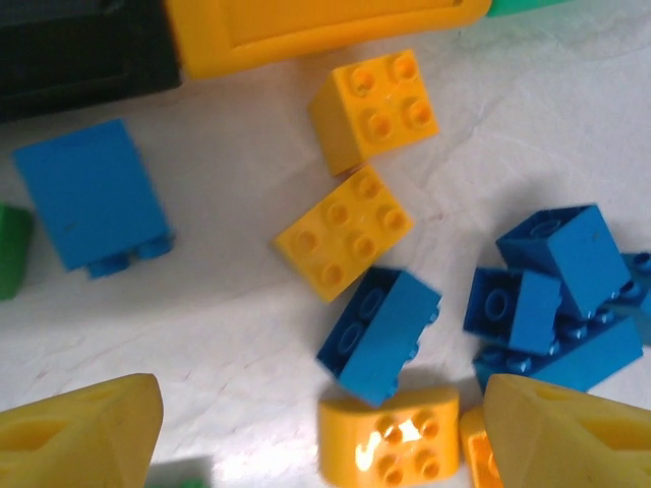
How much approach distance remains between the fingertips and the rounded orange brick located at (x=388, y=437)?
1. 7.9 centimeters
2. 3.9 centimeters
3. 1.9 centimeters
2.
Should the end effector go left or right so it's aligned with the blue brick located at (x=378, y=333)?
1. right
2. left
1.
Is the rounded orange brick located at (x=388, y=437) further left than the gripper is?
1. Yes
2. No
2.
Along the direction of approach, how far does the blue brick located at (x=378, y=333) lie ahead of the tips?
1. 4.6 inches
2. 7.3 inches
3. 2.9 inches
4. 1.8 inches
4.
